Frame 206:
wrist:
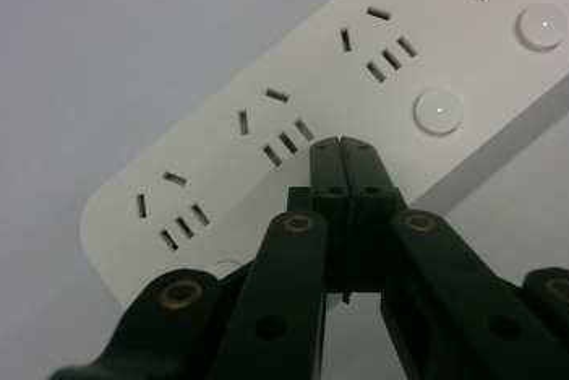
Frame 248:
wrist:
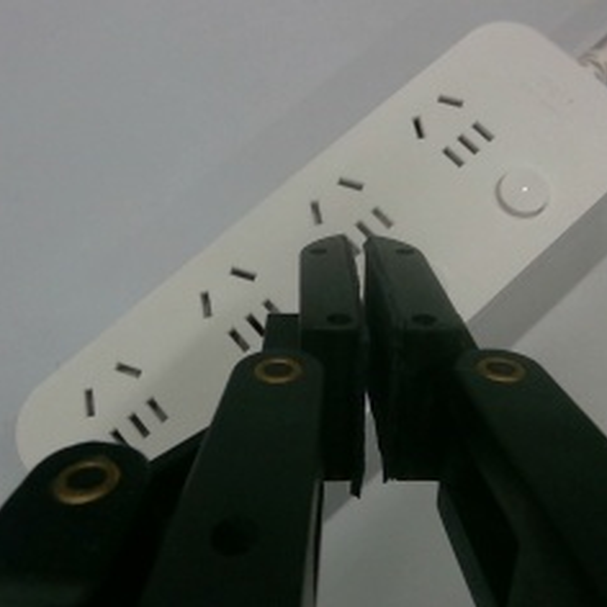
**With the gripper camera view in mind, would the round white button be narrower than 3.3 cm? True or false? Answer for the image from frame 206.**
True.

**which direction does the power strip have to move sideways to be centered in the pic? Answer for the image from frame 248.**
Left.

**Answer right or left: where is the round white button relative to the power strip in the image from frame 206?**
Right.

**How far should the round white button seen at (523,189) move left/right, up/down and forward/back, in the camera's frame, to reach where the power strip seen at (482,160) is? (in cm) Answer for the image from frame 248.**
1.1 cm left, 1.0 cm up and 0.5 cm forward.

